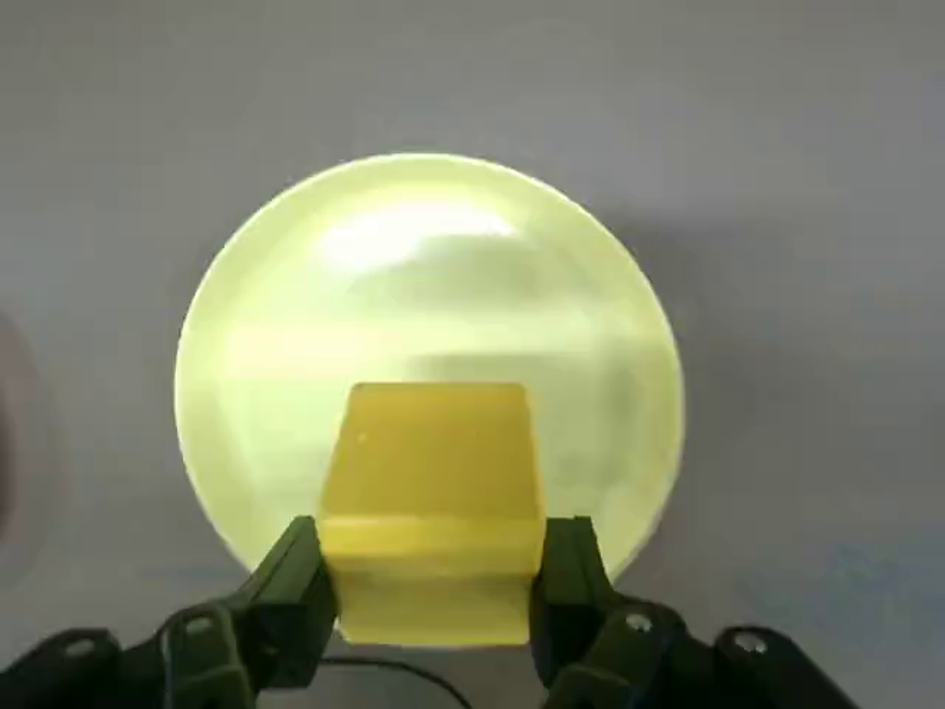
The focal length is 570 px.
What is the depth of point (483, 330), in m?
0.216
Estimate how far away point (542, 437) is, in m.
0.223
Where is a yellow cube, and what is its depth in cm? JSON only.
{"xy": [430, 473], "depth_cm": 12.7}
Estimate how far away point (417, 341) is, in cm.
21.8
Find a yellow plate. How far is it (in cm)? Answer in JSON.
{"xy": [430, 266], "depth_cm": 21.2}
